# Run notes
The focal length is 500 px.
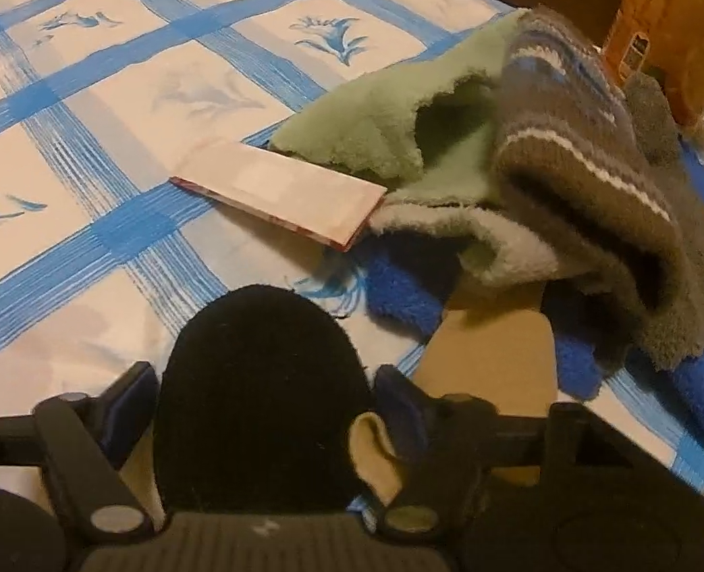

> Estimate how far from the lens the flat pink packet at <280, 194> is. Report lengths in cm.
I'd say 18.2 cm.
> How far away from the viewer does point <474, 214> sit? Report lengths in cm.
Close to 14.3 cm.
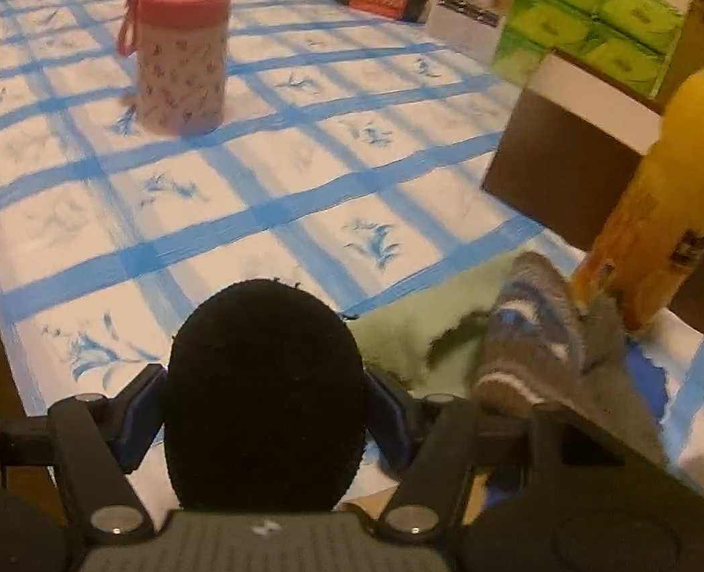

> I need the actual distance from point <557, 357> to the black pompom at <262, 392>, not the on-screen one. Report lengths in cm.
I'd say 21.5 cm.
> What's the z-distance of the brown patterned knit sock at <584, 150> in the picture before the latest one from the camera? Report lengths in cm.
About 14.7 cm.
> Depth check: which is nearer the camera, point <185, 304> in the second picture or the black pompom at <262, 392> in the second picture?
The black pompom at <262, 392> in the second picture is nearer.
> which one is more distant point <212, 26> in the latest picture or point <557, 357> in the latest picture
point <212, 26> in the latest picture
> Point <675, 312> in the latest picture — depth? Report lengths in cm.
Roughly 45.3 cm from the viewpoint.
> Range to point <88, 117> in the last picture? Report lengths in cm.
Maybe 41.9 cm.
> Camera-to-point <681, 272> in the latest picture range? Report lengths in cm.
Roughly 33.4 cm from the viewpoint.
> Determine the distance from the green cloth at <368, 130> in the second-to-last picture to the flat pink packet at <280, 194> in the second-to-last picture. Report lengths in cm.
My estimate is 4.1 cm.
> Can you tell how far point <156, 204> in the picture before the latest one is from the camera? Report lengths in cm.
It's roughly 19.4 cm from the lens.
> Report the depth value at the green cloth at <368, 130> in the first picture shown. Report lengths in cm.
Somewhere near 18.2 cm.
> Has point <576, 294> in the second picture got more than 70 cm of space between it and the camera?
no
